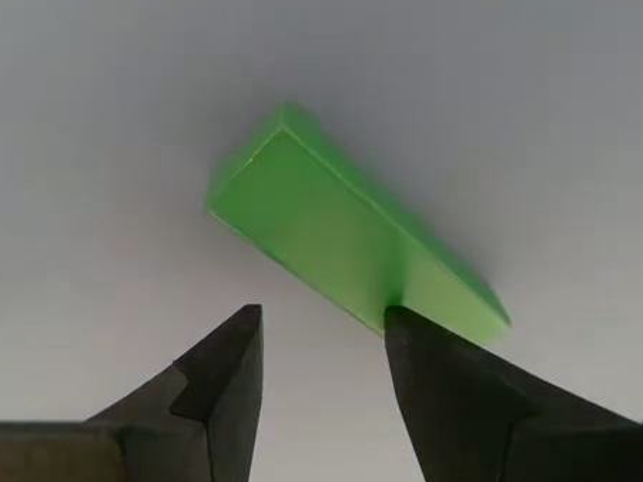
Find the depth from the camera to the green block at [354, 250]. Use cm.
10.0 centimeters

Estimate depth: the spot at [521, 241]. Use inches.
4.9 inches

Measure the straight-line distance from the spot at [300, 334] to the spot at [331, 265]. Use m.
0.040 meters

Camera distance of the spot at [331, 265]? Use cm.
10.2 centimeters

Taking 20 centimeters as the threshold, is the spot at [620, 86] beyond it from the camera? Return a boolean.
false

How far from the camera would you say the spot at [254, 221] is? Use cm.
9.5 centimeters

